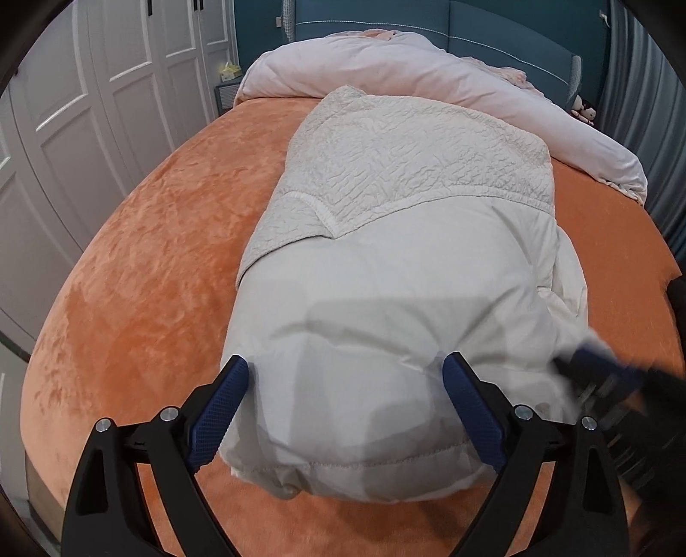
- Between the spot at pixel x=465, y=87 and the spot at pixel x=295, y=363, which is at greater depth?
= spot at pixel x=465, y=87
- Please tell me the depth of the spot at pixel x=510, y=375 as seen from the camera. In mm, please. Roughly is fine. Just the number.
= 113
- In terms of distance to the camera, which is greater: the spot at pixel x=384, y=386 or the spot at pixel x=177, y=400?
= spot at pixel x=177, y=400
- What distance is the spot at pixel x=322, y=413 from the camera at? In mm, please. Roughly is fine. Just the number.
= 99
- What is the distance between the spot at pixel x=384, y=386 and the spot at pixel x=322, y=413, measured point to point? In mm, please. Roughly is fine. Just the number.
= 28
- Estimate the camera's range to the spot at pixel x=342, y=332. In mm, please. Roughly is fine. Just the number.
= 111
